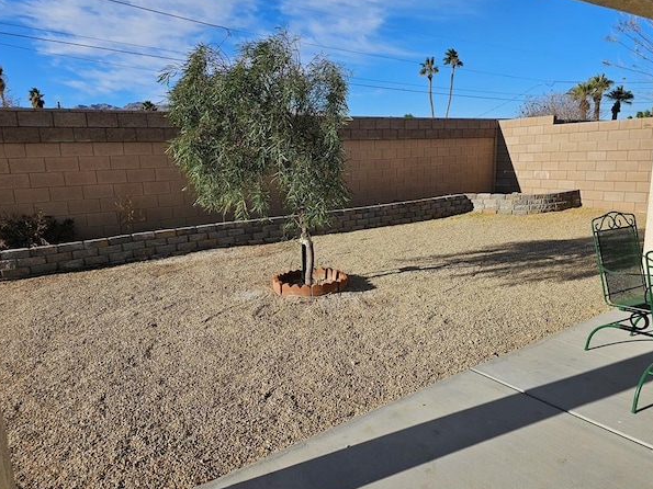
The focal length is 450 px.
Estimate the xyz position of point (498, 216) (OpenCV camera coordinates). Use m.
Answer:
(4.44, -0.72, 11.56)

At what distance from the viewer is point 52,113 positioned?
7.73m

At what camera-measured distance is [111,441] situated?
292cm

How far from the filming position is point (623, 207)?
1120 cm

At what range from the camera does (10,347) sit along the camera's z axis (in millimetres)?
4519

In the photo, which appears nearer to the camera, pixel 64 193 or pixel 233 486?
pixel 233 486

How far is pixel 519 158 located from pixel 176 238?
1044 cm

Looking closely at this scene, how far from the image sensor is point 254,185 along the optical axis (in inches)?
212

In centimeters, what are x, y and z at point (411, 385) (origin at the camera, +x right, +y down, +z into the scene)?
(66, 110, 348)

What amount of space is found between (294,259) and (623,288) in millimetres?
5097

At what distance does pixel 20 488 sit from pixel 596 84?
106ft

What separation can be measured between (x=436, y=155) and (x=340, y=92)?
8.31 meters

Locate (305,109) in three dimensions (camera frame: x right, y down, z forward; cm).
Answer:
(-24, -160, 537)

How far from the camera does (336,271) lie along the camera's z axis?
20.8 ft

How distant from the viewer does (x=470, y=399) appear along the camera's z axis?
3.16m

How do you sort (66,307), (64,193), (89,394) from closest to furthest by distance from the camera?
1. (89,394)
2. (66,307)
3. (64,193)

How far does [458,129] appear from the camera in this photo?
13.5m

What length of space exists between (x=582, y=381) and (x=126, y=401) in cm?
341

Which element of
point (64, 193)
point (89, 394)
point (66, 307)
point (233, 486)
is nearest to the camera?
point (233, 486)

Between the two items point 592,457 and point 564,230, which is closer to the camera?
point 592,457

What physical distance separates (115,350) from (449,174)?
11300 millimetres

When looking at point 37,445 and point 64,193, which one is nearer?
point 37,445

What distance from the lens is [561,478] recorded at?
2.36 meters
